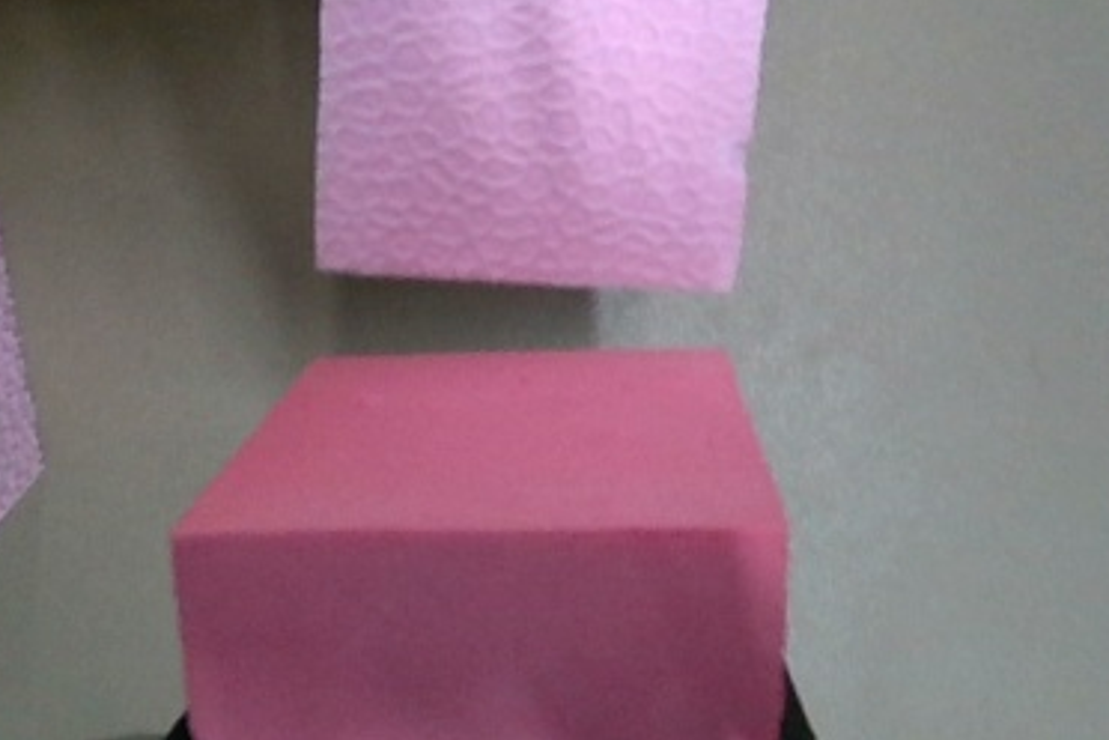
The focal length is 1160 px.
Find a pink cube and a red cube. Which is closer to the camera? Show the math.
Pink cube: pixel (550, 46), depth: about 15.4 cm
Red cube: pixel (475, 660), depth: about 11.0 cm
Depths: 11.0 < 15.4
Answer: red cube
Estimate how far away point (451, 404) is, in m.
0.148
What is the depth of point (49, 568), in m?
0.244
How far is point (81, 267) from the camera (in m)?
0.222
